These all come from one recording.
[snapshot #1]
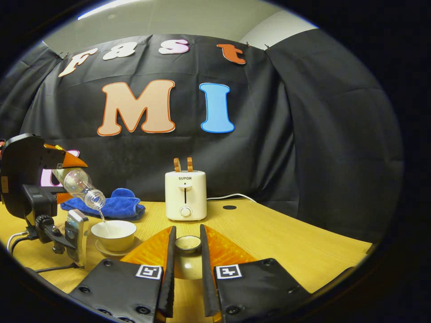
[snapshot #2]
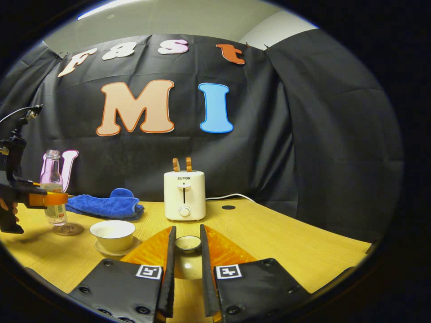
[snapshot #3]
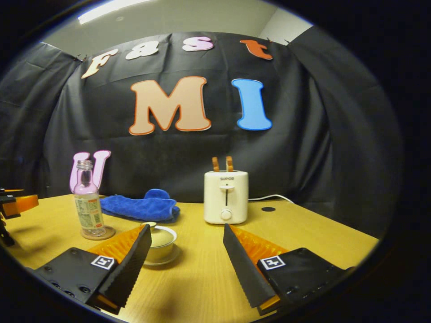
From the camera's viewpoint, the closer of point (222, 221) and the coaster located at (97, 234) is the coaster located at (97, 234).
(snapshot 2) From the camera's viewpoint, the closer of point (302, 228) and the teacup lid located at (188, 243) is the teacup lid located at (188, 243).
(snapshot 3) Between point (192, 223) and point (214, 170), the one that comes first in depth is point (192, 223).
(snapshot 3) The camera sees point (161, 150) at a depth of 24.2in.
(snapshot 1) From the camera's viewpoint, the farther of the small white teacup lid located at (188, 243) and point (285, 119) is point (285, 119).
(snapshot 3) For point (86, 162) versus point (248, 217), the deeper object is point (248, 217).
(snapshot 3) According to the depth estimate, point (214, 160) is 19.2in from the camera.
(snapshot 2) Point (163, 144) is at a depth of 24.2in.
